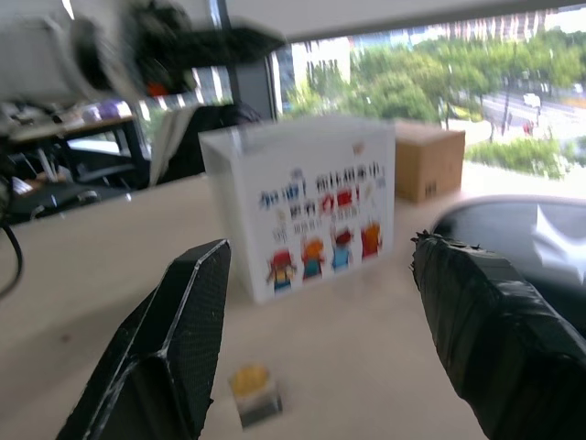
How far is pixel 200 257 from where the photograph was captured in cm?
8.2

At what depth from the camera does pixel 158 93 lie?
0.282m

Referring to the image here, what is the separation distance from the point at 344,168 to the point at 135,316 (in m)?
0.295

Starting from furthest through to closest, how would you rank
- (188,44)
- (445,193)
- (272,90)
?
1. (272,90)
2. (445,193)
3. (188,44)

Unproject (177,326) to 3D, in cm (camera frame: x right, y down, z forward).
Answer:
(-2.0, 1.9, 6.4)

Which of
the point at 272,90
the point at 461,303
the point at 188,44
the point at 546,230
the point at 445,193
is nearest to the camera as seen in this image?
the point at 461,303

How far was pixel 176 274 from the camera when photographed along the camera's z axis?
0.075 metres

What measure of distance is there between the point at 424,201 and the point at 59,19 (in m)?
0.453

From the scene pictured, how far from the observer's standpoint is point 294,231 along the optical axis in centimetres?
33.9

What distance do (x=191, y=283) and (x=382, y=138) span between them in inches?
12.37

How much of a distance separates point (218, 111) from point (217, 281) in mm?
898

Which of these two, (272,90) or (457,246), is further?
(272,90)

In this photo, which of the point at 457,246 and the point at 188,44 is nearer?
the point at 457,246

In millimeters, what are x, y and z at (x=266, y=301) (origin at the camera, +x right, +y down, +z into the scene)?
(-20, 79, 350)

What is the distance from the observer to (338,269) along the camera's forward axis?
370 mm

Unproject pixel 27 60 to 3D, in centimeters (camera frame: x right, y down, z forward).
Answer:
(-19.8, -12.1, 27.2)

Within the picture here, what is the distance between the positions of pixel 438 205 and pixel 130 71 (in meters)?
0.409

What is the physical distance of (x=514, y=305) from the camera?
0.063 metres

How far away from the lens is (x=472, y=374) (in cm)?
7.2

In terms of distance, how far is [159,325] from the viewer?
0.209ft

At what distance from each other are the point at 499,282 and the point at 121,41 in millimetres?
286

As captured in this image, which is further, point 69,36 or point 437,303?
point 69,36

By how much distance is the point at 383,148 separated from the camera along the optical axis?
35.5cm
